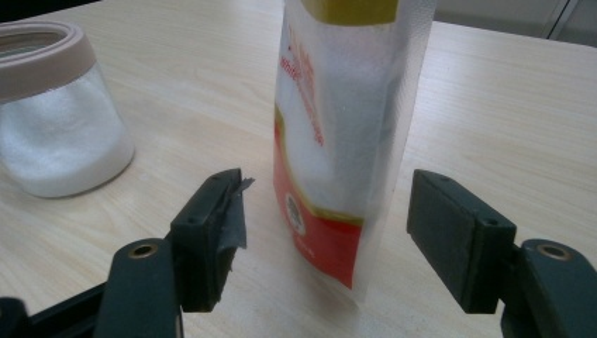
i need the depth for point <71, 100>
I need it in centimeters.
about 18.0 cm

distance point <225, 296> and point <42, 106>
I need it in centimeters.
about 14.7 cm

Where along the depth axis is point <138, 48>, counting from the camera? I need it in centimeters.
about 40.0 cm

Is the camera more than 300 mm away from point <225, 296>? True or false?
false

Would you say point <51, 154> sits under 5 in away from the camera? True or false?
false

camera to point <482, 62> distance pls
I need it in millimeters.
about 364 mm

